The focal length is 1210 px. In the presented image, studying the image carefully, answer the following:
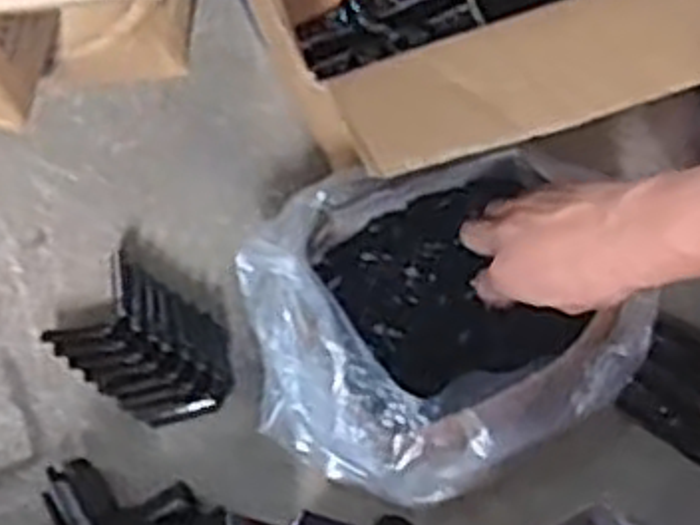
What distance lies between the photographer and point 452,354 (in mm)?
865

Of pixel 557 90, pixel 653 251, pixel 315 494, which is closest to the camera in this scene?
pixel 653 251

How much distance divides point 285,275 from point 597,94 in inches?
8.76

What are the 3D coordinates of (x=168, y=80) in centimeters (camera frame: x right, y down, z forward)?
(-13.9, -14.1, 96.7)

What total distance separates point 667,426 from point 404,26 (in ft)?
1.14

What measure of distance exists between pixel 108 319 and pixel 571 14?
0.39 m

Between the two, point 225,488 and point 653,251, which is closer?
point 653,251

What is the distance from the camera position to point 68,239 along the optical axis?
930mm

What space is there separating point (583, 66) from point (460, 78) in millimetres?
76

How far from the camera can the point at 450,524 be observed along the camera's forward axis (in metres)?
0.82

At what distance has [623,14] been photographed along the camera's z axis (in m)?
0.76

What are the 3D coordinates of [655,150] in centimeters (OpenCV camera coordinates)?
(23.0, -8.5, 90.1)

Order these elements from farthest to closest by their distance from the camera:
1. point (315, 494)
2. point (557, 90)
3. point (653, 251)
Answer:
point (315, 494) → point (557, 90) → point (653, 251)

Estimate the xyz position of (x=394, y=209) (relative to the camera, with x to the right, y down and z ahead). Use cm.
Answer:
(3.2, -3.6, 83.7)

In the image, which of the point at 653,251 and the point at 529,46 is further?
the point at 529,46

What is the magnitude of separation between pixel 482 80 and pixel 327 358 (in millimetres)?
196

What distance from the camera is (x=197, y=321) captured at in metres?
0.88

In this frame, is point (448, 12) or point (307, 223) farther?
point (448, 12)

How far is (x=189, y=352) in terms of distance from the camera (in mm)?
860

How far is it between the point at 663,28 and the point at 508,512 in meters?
0.33

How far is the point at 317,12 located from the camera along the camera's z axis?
3.062 feet

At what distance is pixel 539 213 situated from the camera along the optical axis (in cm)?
70.1

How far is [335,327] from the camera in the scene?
0.74 meters
